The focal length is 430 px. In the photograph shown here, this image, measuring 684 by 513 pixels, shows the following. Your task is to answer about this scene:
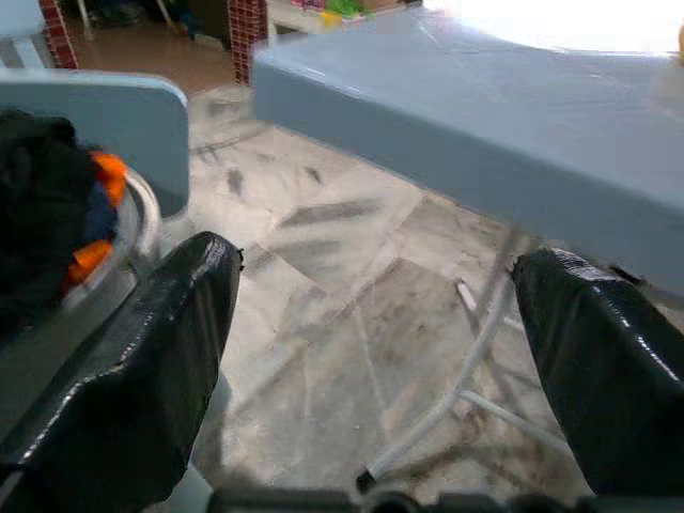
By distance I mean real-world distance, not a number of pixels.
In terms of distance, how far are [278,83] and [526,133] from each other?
0.501 feet

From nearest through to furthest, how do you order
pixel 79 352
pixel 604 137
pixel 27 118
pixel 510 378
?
pixel 79 352
pixel 604 137
pixel 27 118
pixel 510 378

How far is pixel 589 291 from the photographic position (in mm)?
75

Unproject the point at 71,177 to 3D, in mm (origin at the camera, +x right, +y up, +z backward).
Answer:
(-242, 68, -390)

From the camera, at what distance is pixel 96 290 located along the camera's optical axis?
340 millimetres

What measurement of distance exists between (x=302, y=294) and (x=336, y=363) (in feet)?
0.747

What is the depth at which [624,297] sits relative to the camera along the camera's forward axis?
72 mm

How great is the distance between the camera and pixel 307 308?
1.105 m

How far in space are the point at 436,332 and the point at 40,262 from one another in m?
0.900

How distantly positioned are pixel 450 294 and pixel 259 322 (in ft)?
1.676

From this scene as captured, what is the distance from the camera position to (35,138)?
39.2 cm

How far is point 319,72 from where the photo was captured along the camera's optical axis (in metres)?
0.268

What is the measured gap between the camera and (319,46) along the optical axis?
1.000 feet

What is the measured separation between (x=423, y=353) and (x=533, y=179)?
854 mm

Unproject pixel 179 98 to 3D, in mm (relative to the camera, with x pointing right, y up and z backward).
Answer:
(-198, 189, -528)

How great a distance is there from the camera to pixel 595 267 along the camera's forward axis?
0.275 ft

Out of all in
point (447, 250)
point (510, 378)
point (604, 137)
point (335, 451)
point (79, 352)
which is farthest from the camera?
point (447, 250)

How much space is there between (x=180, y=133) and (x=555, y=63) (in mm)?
425

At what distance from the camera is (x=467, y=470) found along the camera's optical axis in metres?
0.833

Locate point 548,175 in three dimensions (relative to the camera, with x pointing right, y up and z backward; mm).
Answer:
(104, 39, -217)

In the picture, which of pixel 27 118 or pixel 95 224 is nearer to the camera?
pixel 95 224

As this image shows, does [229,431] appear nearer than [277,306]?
Yes

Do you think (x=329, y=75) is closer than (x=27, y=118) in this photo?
Yes
